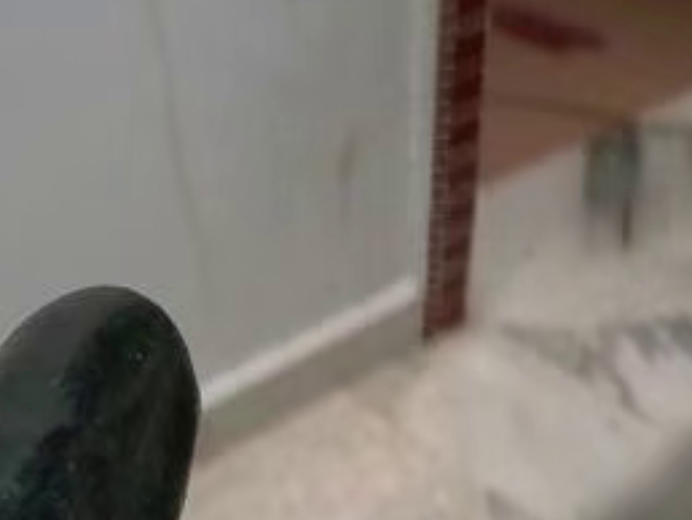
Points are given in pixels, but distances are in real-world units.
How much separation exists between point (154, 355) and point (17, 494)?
1.02 inches

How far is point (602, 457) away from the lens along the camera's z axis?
3.733 ft

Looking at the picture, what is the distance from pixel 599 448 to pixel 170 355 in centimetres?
110.6

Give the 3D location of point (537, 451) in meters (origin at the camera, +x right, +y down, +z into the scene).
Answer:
(0.204, 0.204, 1.146)

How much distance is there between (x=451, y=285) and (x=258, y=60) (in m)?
0.405

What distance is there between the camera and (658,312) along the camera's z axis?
133.1 centimetres

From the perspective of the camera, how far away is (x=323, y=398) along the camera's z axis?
121.0cm

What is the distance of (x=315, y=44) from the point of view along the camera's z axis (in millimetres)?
995

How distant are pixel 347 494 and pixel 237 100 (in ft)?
1.345

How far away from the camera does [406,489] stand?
1109 mm

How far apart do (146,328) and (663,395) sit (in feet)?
3.895

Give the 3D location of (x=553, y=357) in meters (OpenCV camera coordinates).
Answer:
(0.243, 0.114, 1.264)

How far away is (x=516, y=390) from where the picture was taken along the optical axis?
4.011 feet

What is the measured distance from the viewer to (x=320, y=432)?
1.173 meters

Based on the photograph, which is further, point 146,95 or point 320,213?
point 320,213

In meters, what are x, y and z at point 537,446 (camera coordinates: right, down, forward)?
(0.205, 0.200, 1.153)

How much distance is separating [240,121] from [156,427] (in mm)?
898

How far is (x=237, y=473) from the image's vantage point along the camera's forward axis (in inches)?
44.46

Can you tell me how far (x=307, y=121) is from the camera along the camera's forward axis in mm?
1029
